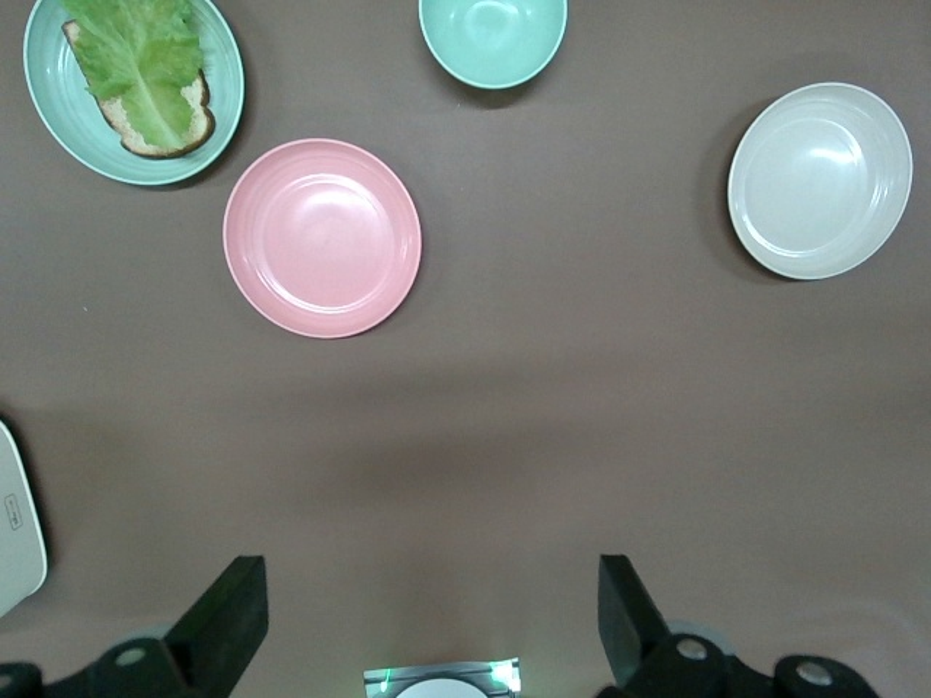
Let's figure out how wide the pink plate at pixel (322, 237) is. Give it in mm. No need to be exact. Format: JSON Answer: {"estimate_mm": 201}
Looking at this photo, what's the depth of the beige plate at pixel (819, 179) (mm)? No need to be exact. Format: JSON Answer: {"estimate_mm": 590}
